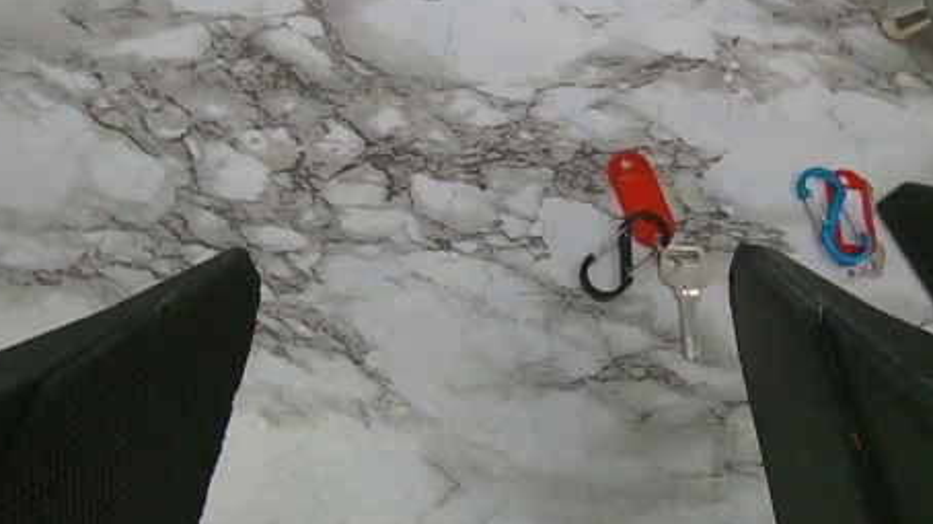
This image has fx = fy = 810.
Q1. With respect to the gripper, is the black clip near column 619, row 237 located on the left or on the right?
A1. Right

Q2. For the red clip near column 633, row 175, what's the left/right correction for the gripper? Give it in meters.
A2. 0.056 m to the right

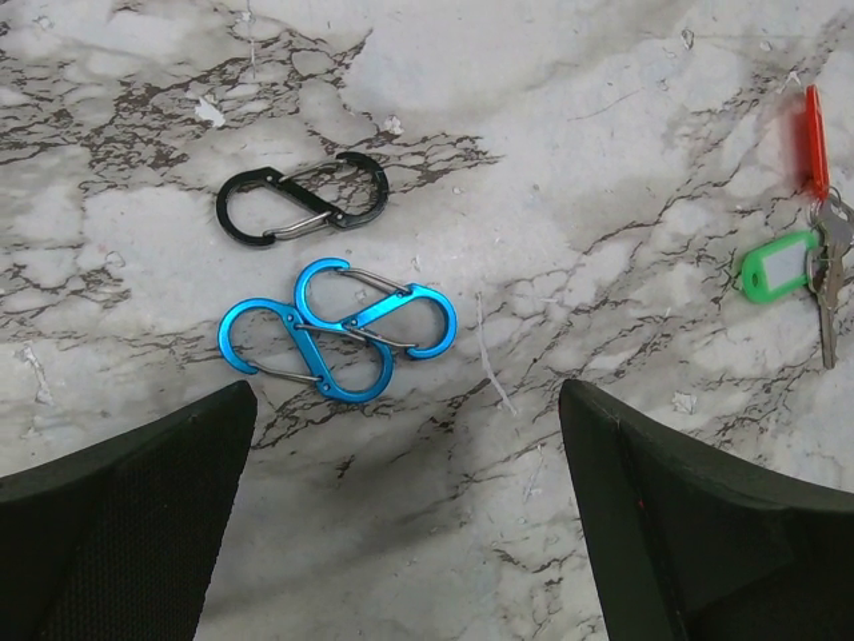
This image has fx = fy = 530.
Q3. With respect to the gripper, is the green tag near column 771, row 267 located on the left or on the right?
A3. Right

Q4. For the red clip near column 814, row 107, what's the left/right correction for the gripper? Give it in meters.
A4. 0.167 m to the right

